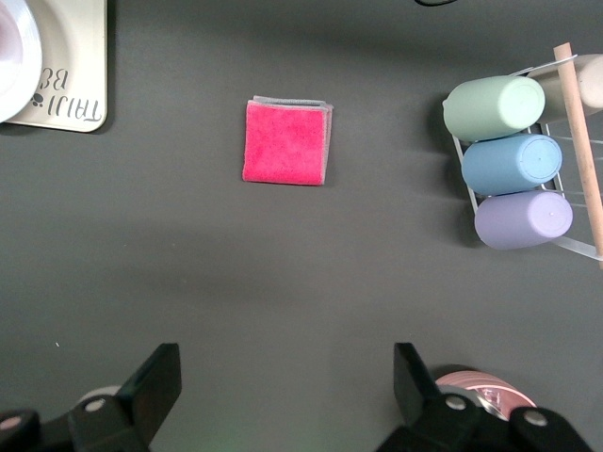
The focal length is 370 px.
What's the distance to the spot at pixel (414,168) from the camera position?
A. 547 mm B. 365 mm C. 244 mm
A
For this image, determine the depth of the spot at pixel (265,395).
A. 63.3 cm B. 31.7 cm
A
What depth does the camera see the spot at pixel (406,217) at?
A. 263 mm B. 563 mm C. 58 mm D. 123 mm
B
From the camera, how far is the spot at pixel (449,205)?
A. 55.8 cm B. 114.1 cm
A
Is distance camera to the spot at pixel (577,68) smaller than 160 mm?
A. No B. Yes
A
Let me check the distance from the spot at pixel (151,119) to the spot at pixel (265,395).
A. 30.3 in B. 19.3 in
B
